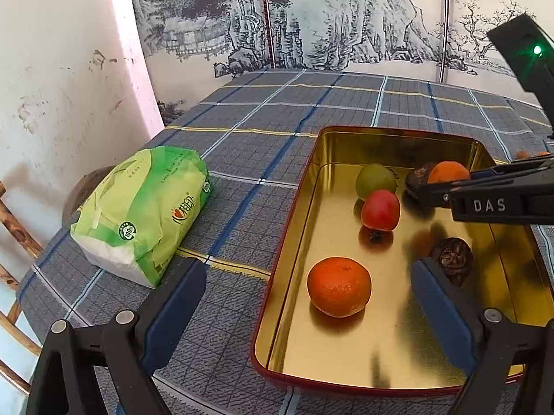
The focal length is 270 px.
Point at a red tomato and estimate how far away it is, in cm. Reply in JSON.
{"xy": [382, 208], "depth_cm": 20.7}
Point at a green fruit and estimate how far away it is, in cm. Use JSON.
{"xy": [375, 177], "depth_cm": 23.4}
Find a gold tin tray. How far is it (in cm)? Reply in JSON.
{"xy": [384, 349], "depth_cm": 14.5}
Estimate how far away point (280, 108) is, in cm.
45.4
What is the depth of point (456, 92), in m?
0.515
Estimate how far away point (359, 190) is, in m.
0.241
